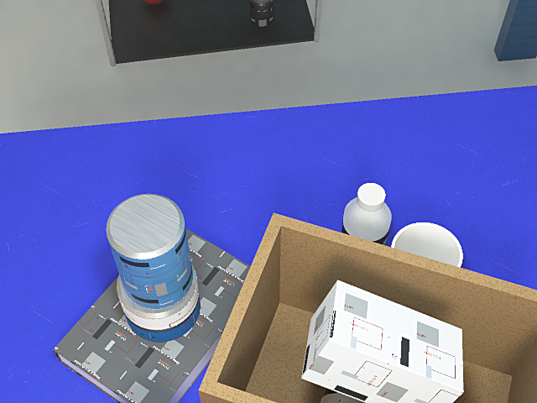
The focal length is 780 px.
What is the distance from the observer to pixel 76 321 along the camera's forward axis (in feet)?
3.00

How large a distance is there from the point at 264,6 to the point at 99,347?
1.59 m

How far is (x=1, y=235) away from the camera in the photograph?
38.66 inches

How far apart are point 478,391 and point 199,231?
1.258 ft

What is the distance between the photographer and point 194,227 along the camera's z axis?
3.240 feet

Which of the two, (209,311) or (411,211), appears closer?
(209,311)

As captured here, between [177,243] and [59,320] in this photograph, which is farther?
[59,320]

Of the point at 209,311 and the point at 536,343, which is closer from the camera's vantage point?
the point at 536,343

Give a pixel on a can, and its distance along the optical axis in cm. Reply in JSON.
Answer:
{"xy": [151, 250], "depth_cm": 72.0}

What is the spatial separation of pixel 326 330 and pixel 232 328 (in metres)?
0.10

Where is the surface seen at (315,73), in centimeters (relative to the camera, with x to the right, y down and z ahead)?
(13.4, -36.7, 223.7)

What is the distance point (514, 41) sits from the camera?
86.50 inches

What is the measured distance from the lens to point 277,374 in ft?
2.87

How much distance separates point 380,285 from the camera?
0.81 metres

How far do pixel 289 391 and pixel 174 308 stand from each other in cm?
16.5

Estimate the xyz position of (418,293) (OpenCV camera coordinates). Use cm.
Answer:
(15.3, 9.4, 79.9)

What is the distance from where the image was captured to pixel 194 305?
838mm

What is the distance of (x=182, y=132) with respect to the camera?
1.08m
